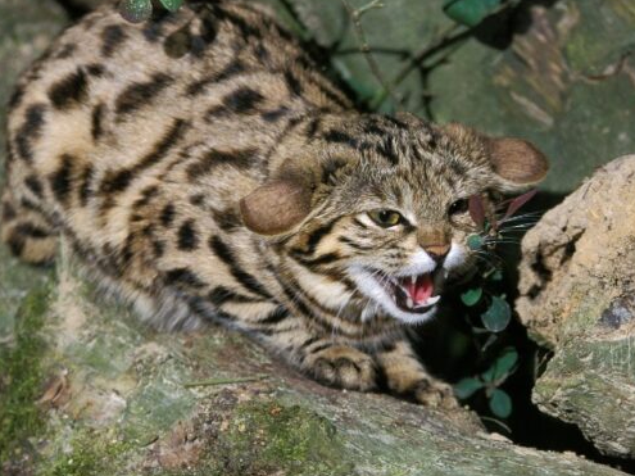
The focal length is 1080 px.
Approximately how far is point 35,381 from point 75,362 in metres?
0.19

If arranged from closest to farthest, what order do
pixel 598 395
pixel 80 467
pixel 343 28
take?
pixel 598 395 → pixel 80 467 → pixel 343 28

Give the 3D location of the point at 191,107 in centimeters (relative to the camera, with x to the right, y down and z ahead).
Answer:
(-55, -57, 471)

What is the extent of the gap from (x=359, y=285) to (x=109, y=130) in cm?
144

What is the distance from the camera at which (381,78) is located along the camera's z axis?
5.28 metres

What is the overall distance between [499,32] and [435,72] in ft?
1.29

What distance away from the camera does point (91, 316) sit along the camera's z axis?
4700 millimetres

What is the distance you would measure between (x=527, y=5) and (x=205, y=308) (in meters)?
2.07

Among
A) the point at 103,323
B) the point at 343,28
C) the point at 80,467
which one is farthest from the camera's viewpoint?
the point at 343,28

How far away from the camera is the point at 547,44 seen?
499 cm

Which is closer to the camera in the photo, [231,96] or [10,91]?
[231,96]

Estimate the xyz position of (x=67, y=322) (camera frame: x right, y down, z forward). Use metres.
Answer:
(-1.08, 0.37, 4.70)

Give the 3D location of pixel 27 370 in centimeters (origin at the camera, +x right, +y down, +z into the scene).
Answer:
(-122, 56, 461)

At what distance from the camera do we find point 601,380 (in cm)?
330

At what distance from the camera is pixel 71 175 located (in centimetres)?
493

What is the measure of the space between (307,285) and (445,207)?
0.68 metres

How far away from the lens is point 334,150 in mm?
4062

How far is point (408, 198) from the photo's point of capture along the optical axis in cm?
392

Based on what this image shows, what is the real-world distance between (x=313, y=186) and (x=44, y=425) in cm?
144

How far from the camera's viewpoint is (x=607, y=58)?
4.83 metres

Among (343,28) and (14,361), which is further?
(343,28)

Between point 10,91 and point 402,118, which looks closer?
point 402,118

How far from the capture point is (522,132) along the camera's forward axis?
5007mm
